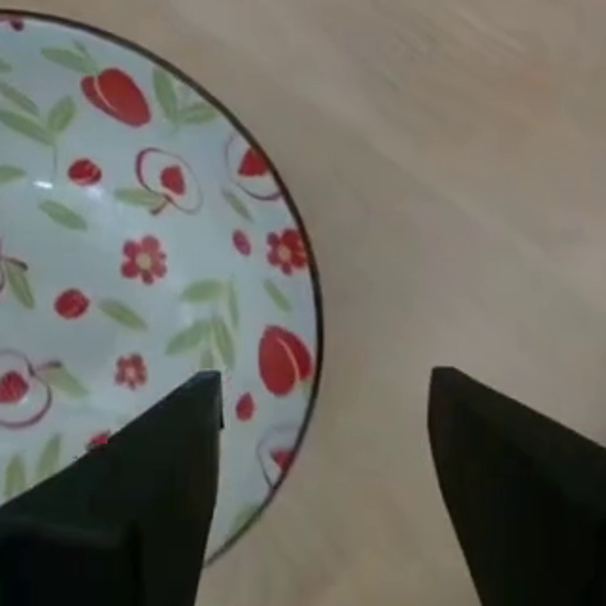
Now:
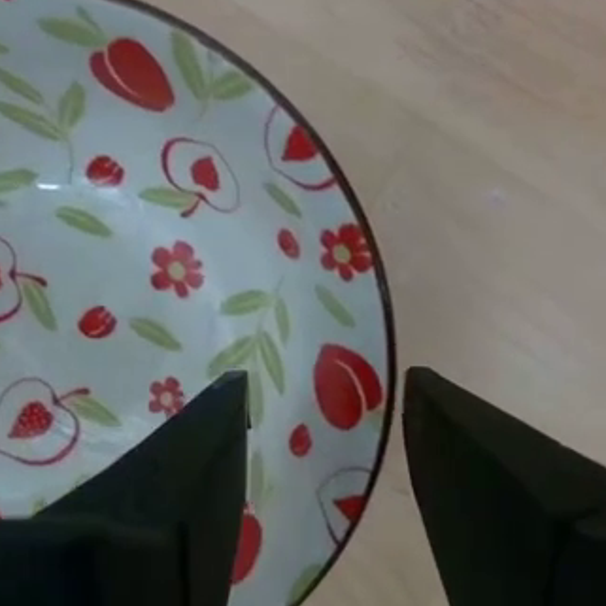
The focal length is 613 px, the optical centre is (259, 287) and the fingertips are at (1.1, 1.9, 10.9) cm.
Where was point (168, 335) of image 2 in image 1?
[134, 316]
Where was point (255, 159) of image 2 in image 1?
[216, 171]
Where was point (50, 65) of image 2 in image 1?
[46, 83]
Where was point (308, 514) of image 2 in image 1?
[249, 466]
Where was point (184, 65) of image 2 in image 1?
[161, 93]
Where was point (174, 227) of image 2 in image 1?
[143, 223]
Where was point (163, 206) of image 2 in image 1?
[134, 205]
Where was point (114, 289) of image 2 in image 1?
[87, 275]
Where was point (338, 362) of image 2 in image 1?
[279, 340]
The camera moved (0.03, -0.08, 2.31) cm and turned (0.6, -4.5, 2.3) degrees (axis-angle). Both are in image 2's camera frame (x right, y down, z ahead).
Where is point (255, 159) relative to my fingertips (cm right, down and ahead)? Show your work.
In image 1: (216, 171)
Lens distortion: small
Without the rotation = (216, 171) rotated by (-0.6, 4.5, -2.3) degrees = (260, 179)
Parallax in y = 179 - 159 = 20 px
Pixels from centre = 179 - 287 = -108 px
Depth = (focal length * move down - pixels from centre * move ahead) / parallax = (613 * (-0.08) - (-108) * 2.31) / 20 = (-49.04 - (-249.48)) / 20 = 200.44 / 20 = 10.0 cm
Right of the camera = (x - centre x) * depth / focal length = (255 - 259) * 10.0 / 613 = -0.1 cm
Down from the camera = (y - centre y) * depth / focal length = (159 - 287) * 10.0 / 613 = -2.1 cm
From the fingertips = (right, down, depth) - fingertips = (-0.1, -2.1, 10.0) - (1.1, 1.9, 10.9) = (-1.2, -4.0, -0.9) cm
Would closing now pinch that exact spot? no
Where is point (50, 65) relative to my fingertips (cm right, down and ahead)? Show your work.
In image 1: (46, 83)
Lens distortion: small
Without the rotation = (46, 83) rotated by (-0.6, 4.5, -2.3) degrees = (92, 102)
Parallax in x = 92 - 50 = 42 px
Pixels from centre = 92 - 259 = -167 px
Depth = (focal length * move right - pixels from centre * move ahead) / parallax = (613 * 0.03 - (-167) * 2.31) / 42 = (18.39 - (-385.77)) / 42 = 404.16 / 42 = 9.6 cm
Right of the camera = (x - centre x) * depth / focal length = (50 - 259) * 9.6 / 613 = -3.3 cm
Down from the camera = (y - centre y) * depth / focal length = (65 - 287) * 9.6 / 613 = -3.5 cm
From the fingertips = (right, down, depth) - fingertips = (-3.3, -3.5, 9.6) - (1.1, 1.9, 10.9) = (-4.4, -5.4, -1.3) cm
Would closing now pinch that exact spot? no
